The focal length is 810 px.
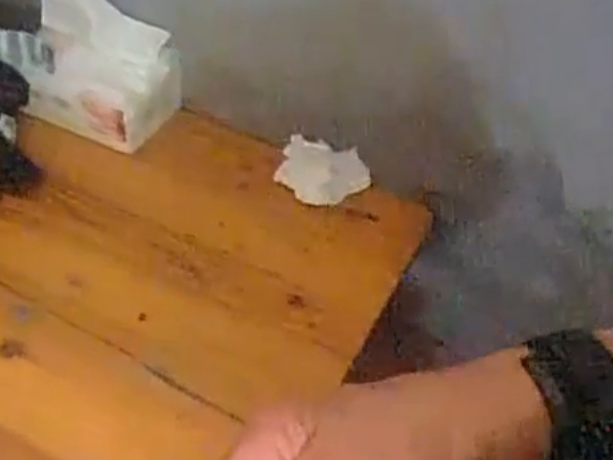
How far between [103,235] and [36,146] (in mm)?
118

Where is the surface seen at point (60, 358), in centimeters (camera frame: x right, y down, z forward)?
(-17.1, 8.9, 57.7)

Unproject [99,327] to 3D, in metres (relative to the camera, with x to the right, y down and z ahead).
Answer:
(-0.152, 0.071, 0.604)

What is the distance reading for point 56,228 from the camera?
65.7 cm

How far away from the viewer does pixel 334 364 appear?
2.054 ft

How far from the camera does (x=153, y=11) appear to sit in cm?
73.5

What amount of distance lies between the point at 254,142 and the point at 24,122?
20.0 cm

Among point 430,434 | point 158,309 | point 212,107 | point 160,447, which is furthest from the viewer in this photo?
point 212,107

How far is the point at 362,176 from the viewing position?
2.295 feet

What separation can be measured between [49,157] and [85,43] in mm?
104

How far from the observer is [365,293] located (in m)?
0.66

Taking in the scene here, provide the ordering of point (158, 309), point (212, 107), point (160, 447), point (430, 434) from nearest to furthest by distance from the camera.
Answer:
point (430, 434)
point (160, 447)
point (158, 309)
point (212, 107)

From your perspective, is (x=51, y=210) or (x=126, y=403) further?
(x=51, y=210)

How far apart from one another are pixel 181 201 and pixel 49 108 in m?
0.15

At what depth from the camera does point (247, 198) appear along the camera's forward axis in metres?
0.69

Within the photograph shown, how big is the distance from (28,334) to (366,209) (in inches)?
11.29

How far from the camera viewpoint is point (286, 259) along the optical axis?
665 mm

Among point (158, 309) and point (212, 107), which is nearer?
point (158, 309)

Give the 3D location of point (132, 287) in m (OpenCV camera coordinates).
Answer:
(-0.133, 0.044, 0.629)

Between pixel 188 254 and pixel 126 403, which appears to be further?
pixel 188 254

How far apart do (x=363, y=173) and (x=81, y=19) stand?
0.889 feet

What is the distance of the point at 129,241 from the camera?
0.65 m

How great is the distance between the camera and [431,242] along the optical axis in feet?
2.23
